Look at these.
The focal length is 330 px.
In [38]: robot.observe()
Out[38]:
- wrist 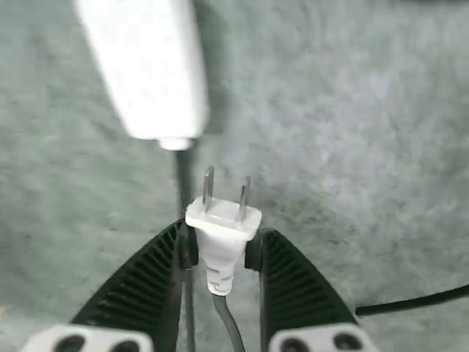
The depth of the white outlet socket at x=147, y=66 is 11.1 cm.
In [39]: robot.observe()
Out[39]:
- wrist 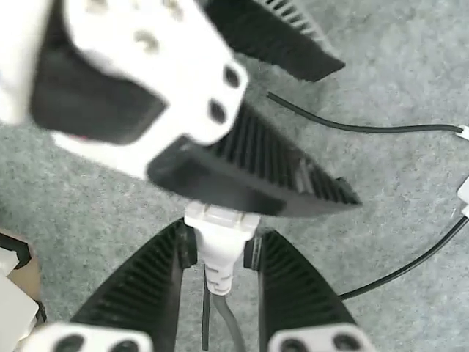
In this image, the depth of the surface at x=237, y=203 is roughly 7.3 cm.
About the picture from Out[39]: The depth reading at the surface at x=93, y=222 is 22.3 cm.
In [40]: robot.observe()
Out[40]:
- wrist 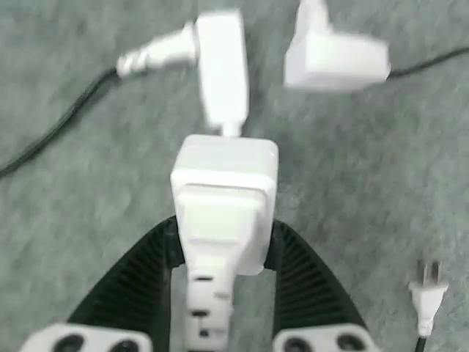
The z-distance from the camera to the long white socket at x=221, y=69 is 15.0 cm.
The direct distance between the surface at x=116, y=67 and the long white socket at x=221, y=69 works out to 5.5 cm.
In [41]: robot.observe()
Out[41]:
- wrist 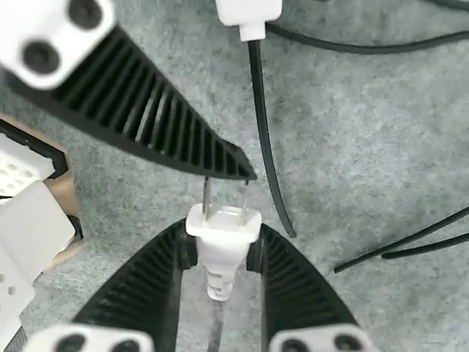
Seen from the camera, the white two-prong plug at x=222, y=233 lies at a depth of 11.5 cm.
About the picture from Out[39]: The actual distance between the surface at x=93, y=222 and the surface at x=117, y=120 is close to 18.3 cm.
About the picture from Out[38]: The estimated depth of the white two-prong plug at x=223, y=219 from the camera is 11.9 cm.
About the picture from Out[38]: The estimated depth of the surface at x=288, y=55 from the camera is 11.7 cm.
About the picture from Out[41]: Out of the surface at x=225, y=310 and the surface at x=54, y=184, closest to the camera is the surface at x=54, y=184.
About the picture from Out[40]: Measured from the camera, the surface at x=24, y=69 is 15.5 cm away.
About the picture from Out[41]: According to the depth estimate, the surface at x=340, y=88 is 17.2 cm from the camera.
